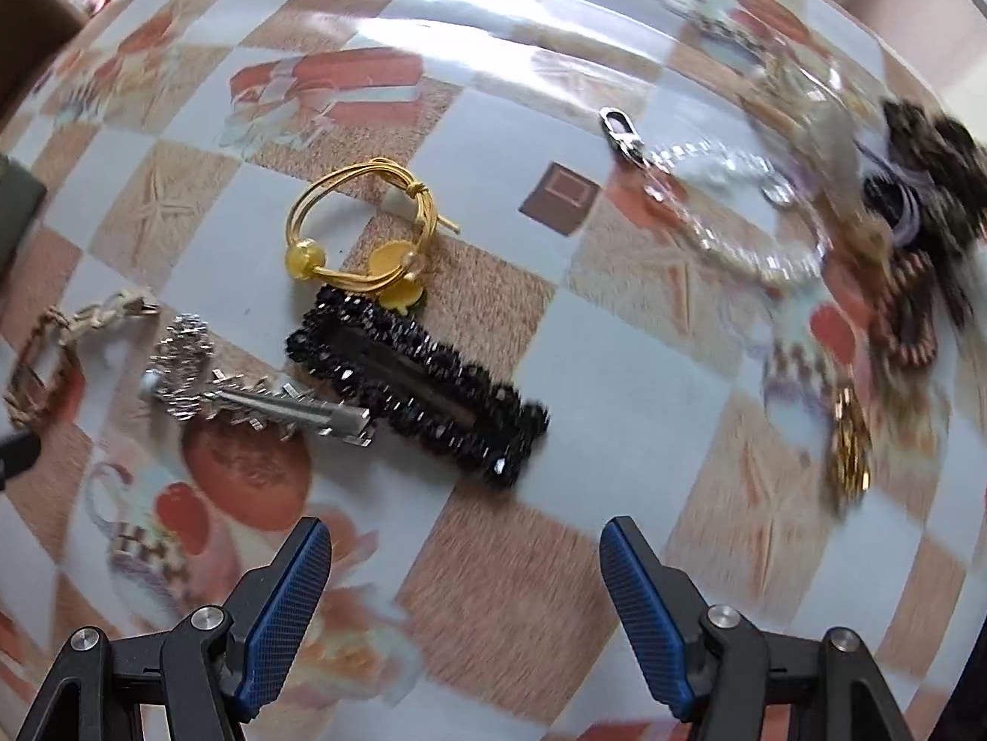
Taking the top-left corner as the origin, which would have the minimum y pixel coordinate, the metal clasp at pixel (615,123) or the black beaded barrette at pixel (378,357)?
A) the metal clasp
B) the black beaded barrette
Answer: A)
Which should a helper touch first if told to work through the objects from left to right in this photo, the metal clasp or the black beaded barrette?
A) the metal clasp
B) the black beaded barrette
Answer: B)
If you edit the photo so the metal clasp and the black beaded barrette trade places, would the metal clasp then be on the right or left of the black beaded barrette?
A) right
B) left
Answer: B)
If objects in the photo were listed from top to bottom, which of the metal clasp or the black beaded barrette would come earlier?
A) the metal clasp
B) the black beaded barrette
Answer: A)
